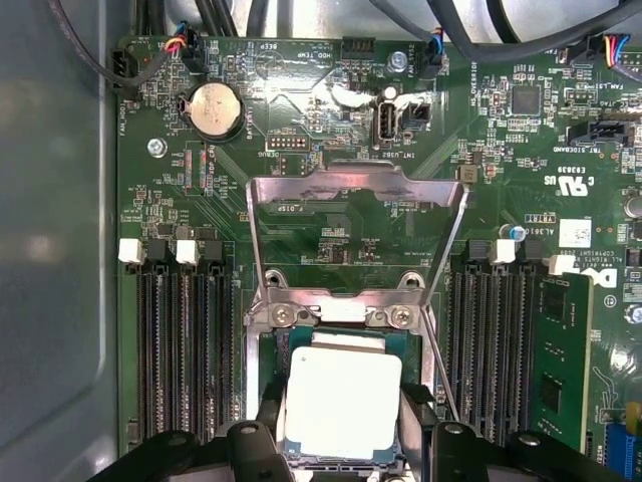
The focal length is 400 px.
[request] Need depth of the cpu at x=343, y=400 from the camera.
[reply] 15.0 centimetres
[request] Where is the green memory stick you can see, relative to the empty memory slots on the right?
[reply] To the right of them
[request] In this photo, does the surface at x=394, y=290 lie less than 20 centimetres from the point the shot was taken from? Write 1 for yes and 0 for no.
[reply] 1
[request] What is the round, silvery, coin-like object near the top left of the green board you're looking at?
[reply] It is a coin cell battery.
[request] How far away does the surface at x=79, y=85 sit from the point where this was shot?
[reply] 13.8 centimetres
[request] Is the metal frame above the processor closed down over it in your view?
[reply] No, the metal frame is lifted open.
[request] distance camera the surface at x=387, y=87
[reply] 14.7 centimetres
